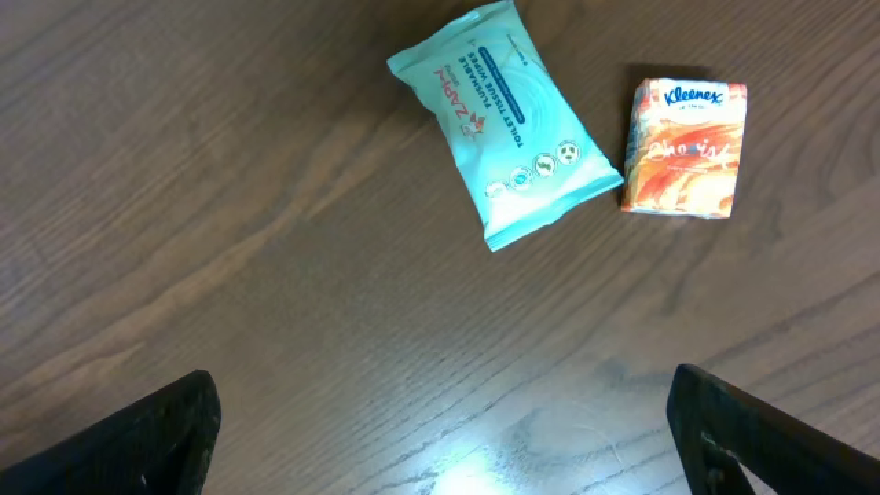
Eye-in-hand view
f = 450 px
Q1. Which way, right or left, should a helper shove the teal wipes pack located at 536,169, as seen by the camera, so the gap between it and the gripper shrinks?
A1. left

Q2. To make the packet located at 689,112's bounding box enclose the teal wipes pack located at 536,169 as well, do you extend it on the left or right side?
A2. left

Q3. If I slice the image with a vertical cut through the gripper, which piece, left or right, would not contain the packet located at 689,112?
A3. left

